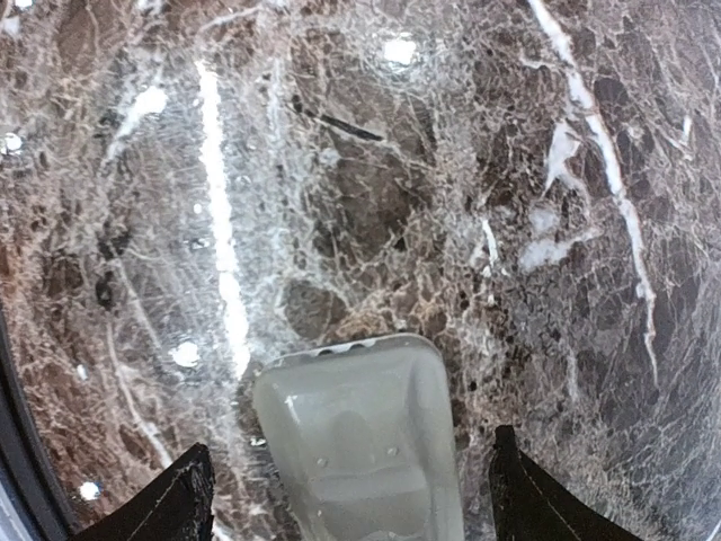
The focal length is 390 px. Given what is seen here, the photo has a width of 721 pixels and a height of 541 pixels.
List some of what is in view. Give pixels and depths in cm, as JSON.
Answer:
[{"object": "remote control", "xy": [358, 445], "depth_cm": 8.5}]

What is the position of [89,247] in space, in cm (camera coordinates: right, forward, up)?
(-8.3, 10.4, 0.8)

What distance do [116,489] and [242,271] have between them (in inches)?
4.33

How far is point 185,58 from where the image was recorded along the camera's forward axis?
9.5 centimetres

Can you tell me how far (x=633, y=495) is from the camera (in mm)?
108

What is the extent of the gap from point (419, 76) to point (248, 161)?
0.051 metres

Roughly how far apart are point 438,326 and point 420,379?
0.020 metres

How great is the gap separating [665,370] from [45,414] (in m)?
0.235

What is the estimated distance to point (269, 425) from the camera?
0.090 metres

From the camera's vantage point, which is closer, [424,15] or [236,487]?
[424,15]

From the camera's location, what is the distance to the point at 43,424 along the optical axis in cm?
11.7

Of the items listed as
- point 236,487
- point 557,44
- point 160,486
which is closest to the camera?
point 160,486

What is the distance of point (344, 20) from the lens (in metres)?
0.091

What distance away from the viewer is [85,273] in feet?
0.346

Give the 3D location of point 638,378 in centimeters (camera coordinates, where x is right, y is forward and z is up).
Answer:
(9.7, 10.2, -3.6)

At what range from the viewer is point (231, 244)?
0.334 ft

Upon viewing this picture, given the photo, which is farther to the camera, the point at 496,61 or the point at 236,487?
the point at 236,487

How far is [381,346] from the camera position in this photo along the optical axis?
91 mm
